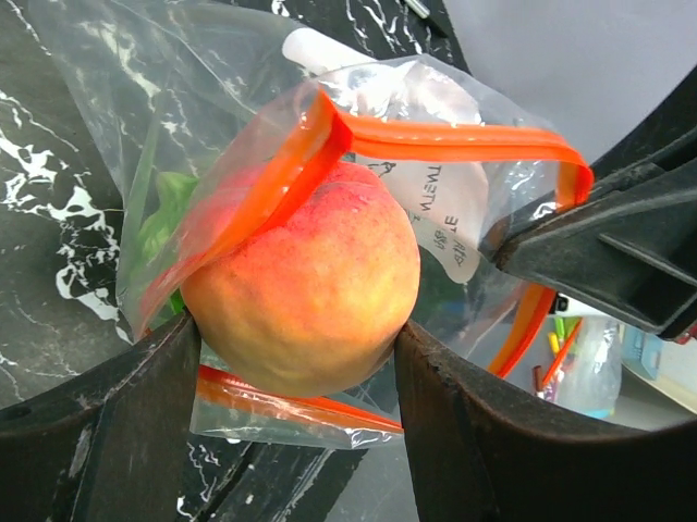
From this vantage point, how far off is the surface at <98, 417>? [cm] Its depth is about 7.1 cm.
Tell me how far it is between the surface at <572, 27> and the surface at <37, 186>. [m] roughly 0.582 m
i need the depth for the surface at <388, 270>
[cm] Its depth is about 12.3 cm.
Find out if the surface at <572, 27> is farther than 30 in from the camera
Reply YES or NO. NO
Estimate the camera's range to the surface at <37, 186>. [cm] The depth is 27.8 cm.
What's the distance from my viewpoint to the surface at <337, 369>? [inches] Looks like 5.0 in.
